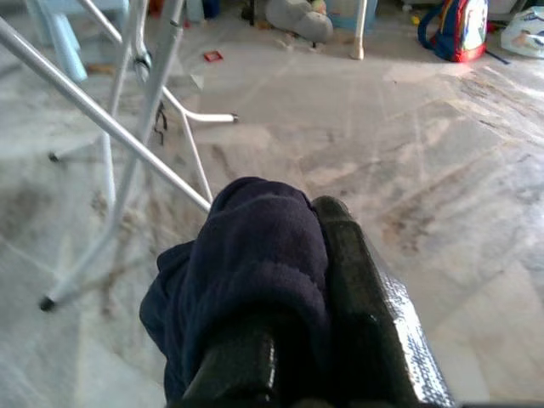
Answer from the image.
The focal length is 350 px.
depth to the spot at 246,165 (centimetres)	111.6
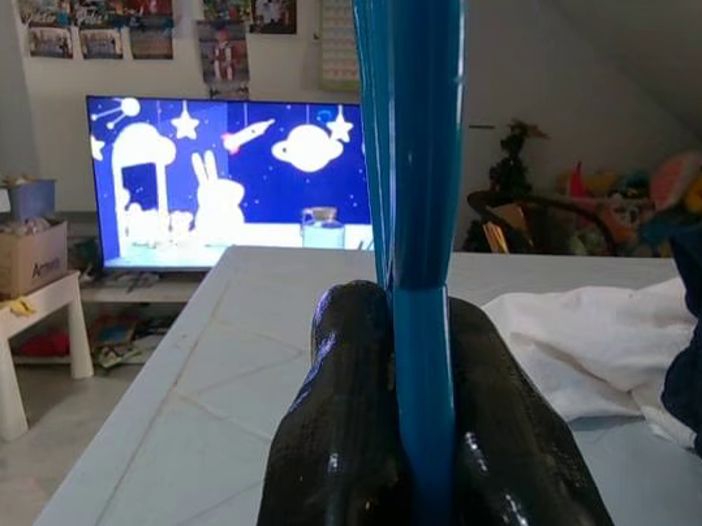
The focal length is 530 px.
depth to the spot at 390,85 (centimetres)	6.0
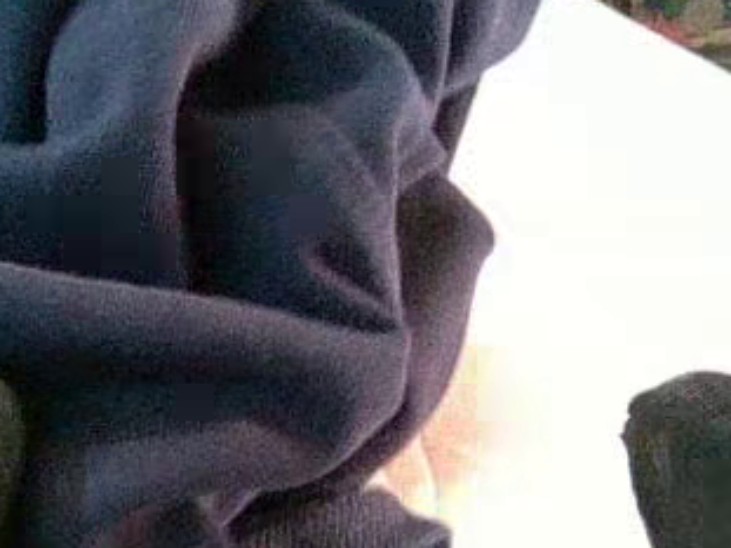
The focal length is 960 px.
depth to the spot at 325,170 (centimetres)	10.4
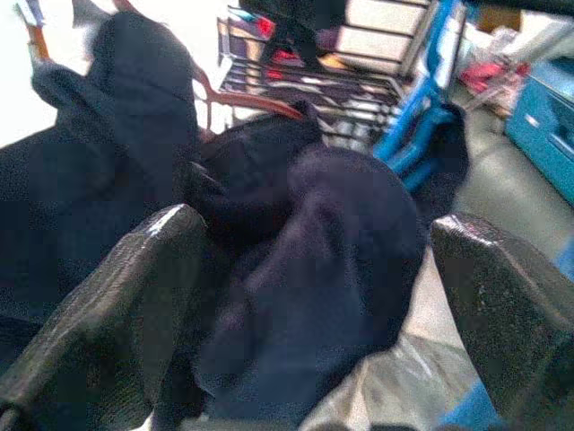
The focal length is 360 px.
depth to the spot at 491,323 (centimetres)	7.6
